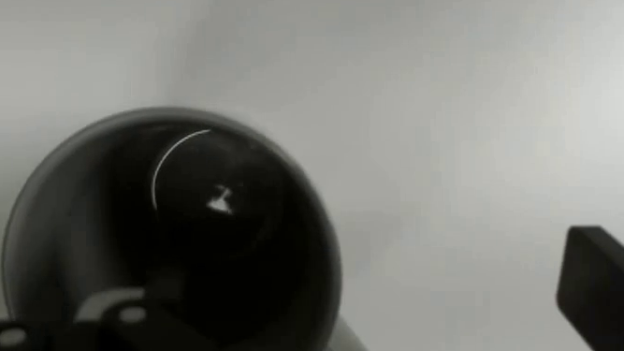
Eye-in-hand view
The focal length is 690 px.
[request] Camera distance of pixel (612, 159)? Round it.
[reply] 29 cm
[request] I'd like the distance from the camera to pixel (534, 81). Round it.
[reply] 29 cm
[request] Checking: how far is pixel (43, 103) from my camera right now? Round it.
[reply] 28 cm
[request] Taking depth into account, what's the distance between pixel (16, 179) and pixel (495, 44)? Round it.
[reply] 21 cm
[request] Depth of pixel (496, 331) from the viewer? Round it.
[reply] 30 cm
